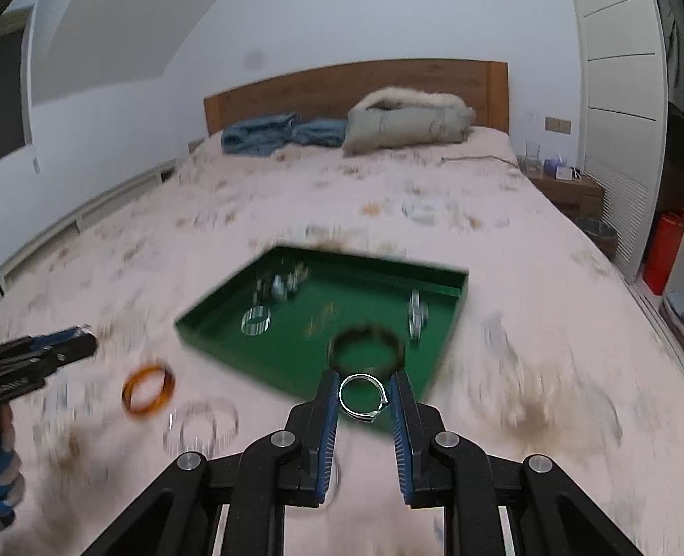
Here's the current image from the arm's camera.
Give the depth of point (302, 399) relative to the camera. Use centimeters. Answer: 25.6 cm
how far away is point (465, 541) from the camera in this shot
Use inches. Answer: 1.4 in
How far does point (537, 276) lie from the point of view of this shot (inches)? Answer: 14.6 in
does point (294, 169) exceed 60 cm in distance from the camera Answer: yes
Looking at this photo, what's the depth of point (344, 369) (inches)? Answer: 11.3 in
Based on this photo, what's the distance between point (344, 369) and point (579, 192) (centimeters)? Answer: 147.5 cm
